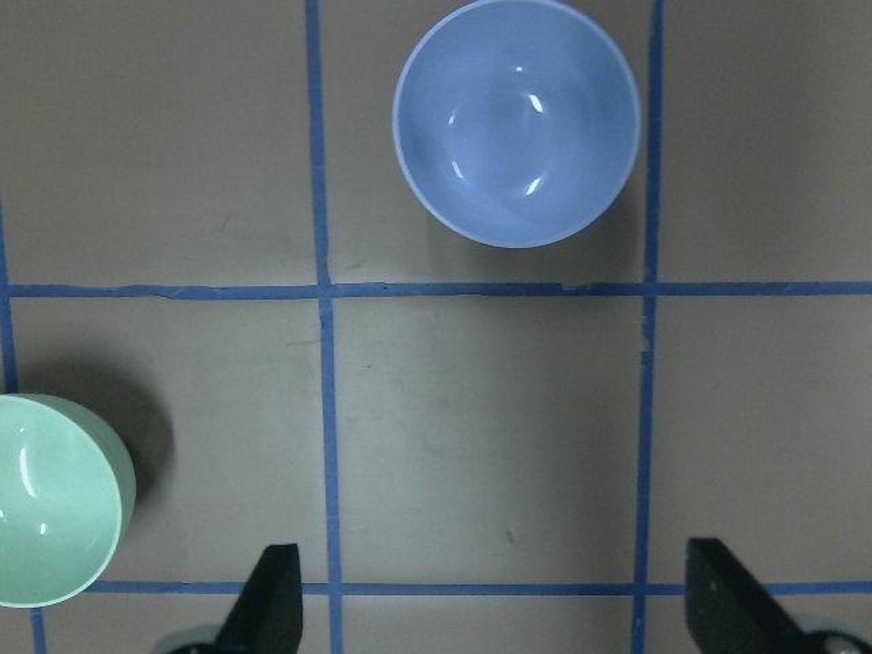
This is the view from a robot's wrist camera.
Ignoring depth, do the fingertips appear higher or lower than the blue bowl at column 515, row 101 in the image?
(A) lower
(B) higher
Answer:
A
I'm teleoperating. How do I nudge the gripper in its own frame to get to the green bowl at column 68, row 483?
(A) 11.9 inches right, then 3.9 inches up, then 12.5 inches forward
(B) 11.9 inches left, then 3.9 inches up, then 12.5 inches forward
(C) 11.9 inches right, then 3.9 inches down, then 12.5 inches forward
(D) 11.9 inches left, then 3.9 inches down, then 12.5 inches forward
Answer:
D
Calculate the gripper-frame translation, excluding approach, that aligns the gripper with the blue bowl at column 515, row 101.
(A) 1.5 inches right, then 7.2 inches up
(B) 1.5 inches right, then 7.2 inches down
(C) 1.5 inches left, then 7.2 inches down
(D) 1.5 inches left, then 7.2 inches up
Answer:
A
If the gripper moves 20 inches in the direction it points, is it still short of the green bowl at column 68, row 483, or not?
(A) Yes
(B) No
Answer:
B
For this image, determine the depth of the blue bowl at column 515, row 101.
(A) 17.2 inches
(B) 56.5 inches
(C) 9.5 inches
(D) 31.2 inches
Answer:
A
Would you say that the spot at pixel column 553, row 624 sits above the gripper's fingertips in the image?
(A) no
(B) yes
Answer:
A
